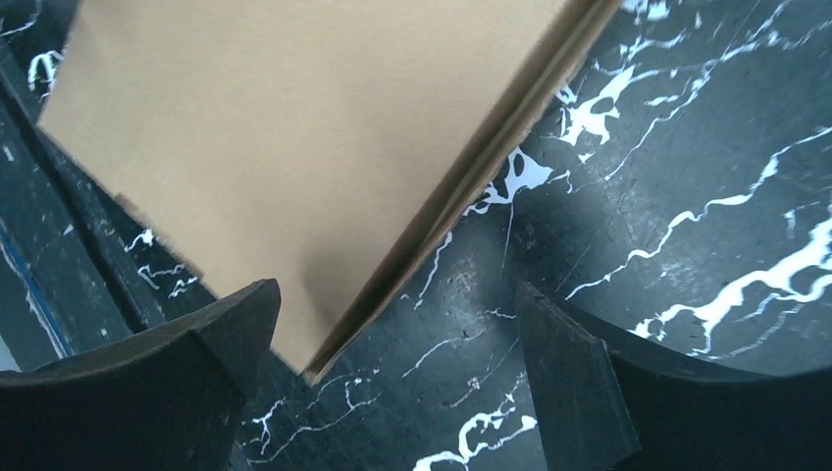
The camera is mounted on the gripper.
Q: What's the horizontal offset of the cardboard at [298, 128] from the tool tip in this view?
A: left: 36 mm
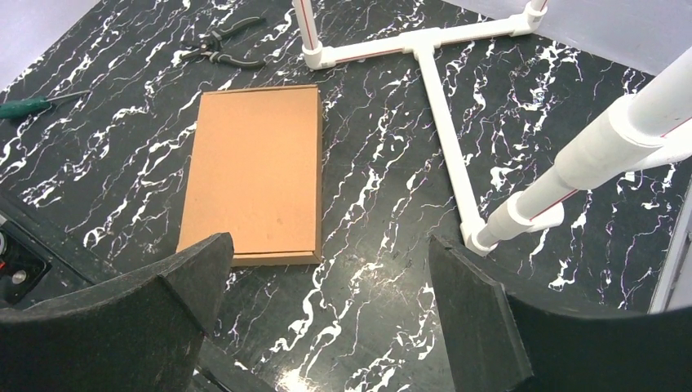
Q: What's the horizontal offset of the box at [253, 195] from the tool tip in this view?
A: left: 115 mm
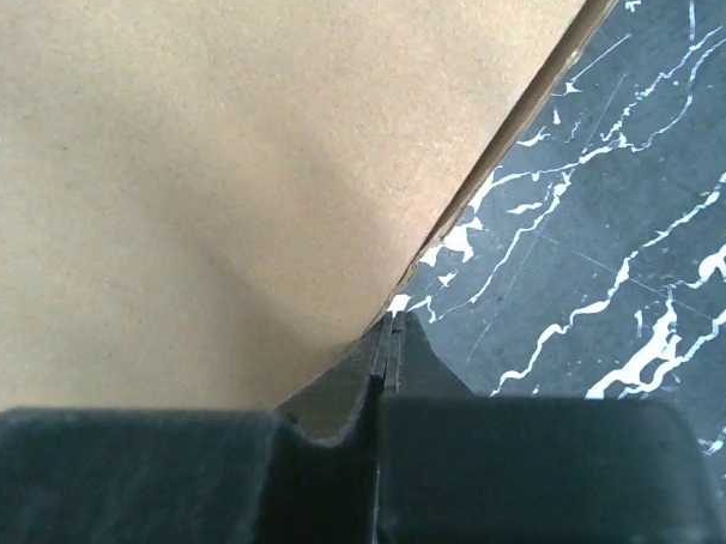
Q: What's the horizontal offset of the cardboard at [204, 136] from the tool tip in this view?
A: left: 45 mm
